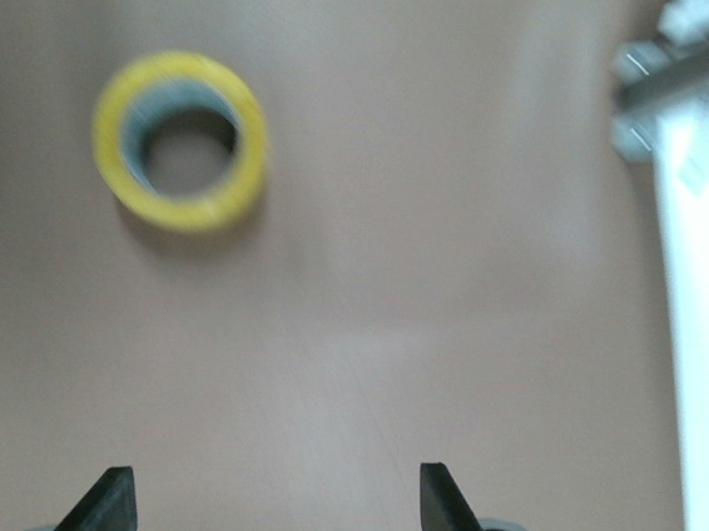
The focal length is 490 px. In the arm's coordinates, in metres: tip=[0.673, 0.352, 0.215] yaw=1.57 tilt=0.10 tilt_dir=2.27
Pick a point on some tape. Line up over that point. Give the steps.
Tape: at (164, 85)
Going straight down, the gripper lands at: (274, 360)
Offset right in the image ~ -0.073 m
Offset up in the image ~ 0.197 m
Image right, in the arm's axes = (cos(yaw), sin(yaw)) = (cos(1.57), sin(1.57)) = (0.001, 1.000)
Image up, in the arm's axes = (-sin(yaw), cos(yaw)) = (-1.000, 0.001)
Move = offset right * image right + offset up * image up = -0.073 * (0.001, 1.000) + 0.197 * (-1.000, 0.001) = (-0.197, -0.073) m
Goal = tip + move = (0.673, 0.352) + (-0.197, -0.073) = (0.476, 0.279) m
Distance to move = sqrt((-0.197)**2 + (-0.073)**2) = 0.210 m
Lined up before moving (within 0.02 m)? 0.210 >= 0.02, so no
